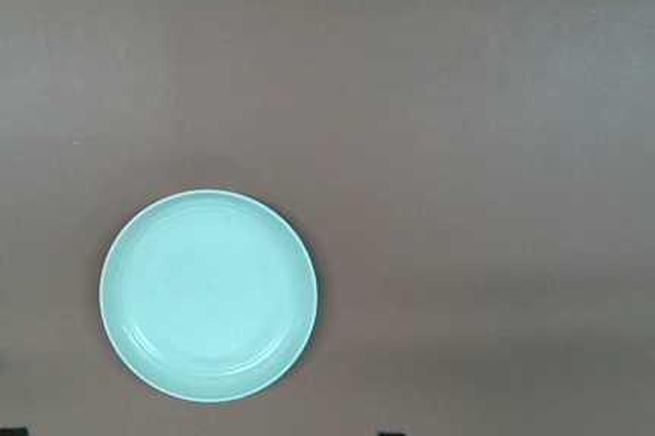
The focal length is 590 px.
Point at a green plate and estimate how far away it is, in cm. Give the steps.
Location: (208, 296)
Edge pixels: (99, 296), (318, 296)
Size in pixels = 318 - 99 = 219 px
Actual size: about 20.1 cm
Distance = focal length * actual size / size in pixels = 590 * 20.1 / 219 = 54.2 cm
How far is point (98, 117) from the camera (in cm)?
54.3
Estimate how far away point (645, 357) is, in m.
0.56
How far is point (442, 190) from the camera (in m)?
0.54
